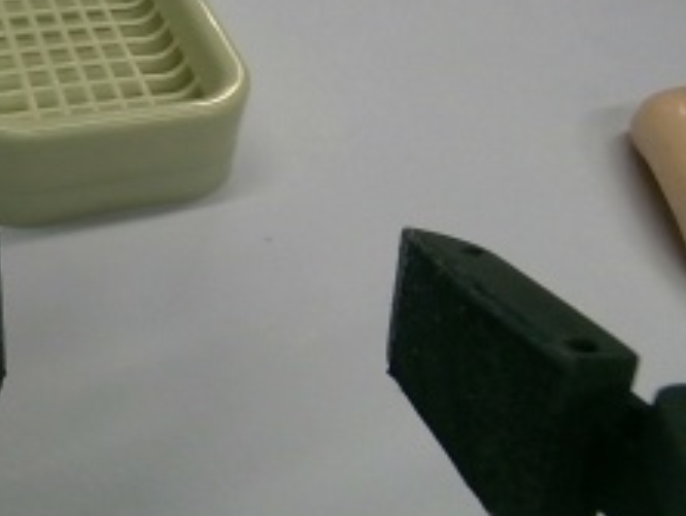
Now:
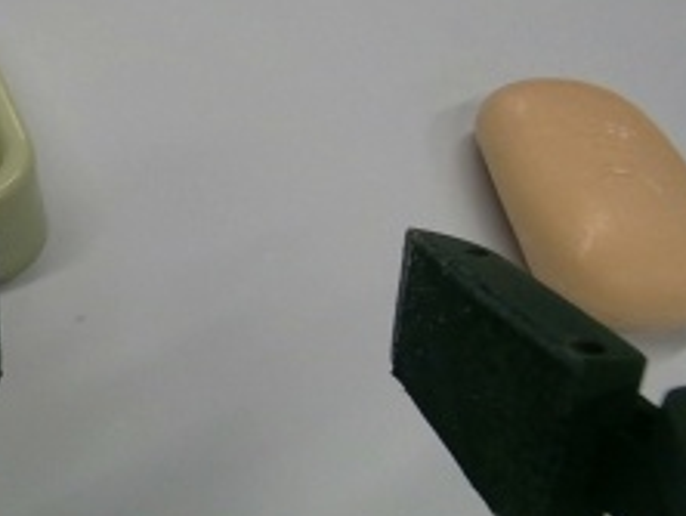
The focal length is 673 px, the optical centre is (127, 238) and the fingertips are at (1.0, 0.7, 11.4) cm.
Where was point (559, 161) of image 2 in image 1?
out of view
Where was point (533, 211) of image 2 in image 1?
out of view
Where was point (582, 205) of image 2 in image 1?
out of view
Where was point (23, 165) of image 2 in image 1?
[237, 87]
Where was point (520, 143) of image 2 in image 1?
out of view
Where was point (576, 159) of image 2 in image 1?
out of view
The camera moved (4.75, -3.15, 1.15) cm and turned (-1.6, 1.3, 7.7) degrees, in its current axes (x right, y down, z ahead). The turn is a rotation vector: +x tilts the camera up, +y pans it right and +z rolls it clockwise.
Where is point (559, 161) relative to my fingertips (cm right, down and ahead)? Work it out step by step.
In image 1: out of view, so can't triangulate
Estimated depth ≈ 19.4 cm
Right of the camera = (x - centre x) · depth / focal length = (559 - 127) · 19.4 / 673 = 12.5 cm
Down from the camera = (y - centre y) · depth / focal length = (161 - 238) · 19.4 / 673 = -2.2 cm
From the fingertips = (right, down, depth) - fingertips = (12.5, -2.2, 19.4) - (1.0, 0.7, 11.4) = (11.5, -2.9, 8.0) cm
Between the fingers? no
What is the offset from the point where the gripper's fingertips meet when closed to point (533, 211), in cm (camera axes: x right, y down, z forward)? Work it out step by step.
In image 1: out of view, so can't triangulate
Estimated depth ≈ 18.9 cm
Right of the camera = (x - centre x) · depth / focal length = (533 - 127) · 18.9 / 673 = 11.4 cm
Down from the camera = (y - centre y) · depth / focal length = (211 - 238) · 18.9 / 673 = -0.8 cm
From the fingertips = (right, down, depth) - fingertips = (11.4, -0.8, 18.9) - (1.0, 0.7, 11.4) = (10.4, -1.5, 7.5) cm
Between the fingers? no
